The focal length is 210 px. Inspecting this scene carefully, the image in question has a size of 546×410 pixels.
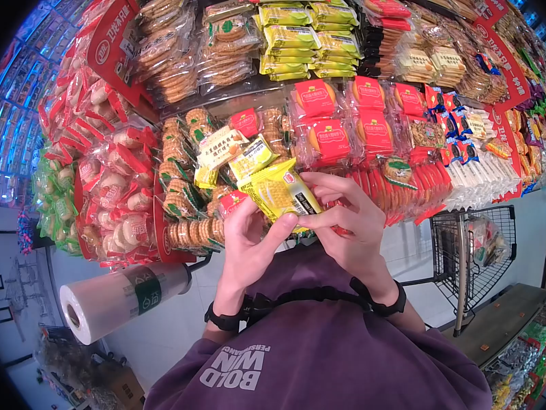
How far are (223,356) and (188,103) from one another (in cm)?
44.0

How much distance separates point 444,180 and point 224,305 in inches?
17.31

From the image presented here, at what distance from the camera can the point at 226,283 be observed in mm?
243

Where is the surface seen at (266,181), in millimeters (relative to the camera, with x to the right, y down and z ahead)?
(-6, -21, 190)

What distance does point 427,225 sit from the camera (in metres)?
1.168

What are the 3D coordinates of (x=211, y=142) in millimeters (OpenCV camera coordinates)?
(-112, -113, 358)

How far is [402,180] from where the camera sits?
0.290m

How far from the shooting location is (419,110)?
29.8cm

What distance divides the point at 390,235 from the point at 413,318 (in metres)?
1.112

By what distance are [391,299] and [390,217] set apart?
0.506ft

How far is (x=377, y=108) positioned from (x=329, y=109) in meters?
0.090

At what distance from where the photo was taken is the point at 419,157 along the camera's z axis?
1.094 feet

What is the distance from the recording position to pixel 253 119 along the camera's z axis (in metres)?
0.368

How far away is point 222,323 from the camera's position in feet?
0.894

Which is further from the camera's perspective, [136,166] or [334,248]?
[136,166]

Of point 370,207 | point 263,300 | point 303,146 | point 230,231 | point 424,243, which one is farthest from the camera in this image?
point 424,243

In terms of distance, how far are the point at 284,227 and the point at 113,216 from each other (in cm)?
33.1

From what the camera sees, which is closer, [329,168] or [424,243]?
[329,168]

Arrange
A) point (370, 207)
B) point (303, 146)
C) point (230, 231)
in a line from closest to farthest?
point (370, 207), point (230, 231), point (303, 146)

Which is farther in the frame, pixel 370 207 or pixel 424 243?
pixel 424 243

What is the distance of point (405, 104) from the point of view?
30.1 cm

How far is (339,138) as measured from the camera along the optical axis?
31.5cm

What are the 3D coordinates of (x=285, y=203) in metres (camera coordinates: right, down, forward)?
(0.012, -0.002, 0.201)
